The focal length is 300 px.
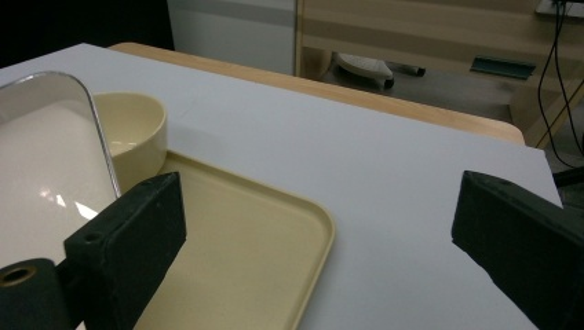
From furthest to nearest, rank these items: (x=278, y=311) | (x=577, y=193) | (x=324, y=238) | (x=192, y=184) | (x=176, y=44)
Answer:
(x=176, y=44) > (x=577, y=193) > (x=192, y=184) > (x=324, y=238) > (x=278, y=311)

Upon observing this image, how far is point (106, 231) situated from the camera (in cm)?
6.2

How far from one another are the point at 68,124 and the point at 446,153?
0.36 meters

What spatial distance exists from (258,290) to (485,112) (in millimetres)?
1832

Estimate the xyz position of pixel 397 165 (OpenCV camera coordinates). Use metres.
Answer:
(0.117, 0.001, 0.331)

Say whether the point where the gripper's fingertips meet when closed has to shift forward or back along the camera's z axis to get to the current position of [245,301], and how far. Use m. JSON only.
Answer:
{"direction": "forward", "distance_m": 0.096}

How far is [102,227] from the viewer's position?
0.211ft

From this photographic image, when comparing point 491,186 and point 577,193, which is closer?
point 491,186

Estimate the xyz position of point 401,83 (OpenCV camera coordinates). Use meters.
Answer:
(0.697, -0.517, 1.891)

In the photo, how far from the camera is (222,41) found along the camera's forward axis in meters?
1.61

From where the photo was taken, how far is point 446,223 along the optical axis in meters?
0.27

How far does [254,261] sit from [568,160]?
160.5 centimetres

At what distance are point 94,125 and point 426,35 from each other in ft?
4.51

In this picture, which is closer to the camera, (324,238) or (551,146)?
(324,238)

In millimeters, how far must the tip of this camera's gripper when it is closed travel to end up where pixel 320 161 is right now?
221

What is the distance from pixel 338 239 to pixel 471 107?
5.768 ft

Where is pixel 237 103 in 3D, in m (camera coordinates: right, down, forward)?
(-0.077, -0.087, 0.429)

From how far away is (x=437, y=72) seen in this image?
2.03 m

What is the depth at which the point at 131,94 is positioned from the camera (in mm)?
303

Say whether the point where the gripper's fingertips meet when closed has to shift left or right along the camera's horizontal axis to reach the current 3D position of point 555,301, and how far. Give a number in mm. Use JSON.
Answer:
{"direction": "right", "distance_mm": 46}

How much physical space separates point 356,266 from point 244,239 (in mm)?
92

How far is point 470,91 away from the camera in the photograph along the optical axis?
1.83m

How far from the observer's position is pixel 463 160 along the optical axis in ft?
1.12

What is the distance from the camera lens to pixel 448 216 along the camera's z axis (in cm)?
27.7

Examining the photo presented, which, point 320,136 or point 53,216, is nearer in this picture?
point 53,216

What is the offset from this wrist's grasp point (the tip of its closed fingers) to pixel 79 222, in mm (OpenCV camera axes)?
(-119, 23, 42)

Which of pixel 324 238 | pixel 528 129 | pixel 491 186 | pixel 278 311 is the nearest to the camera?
pixel 491 186
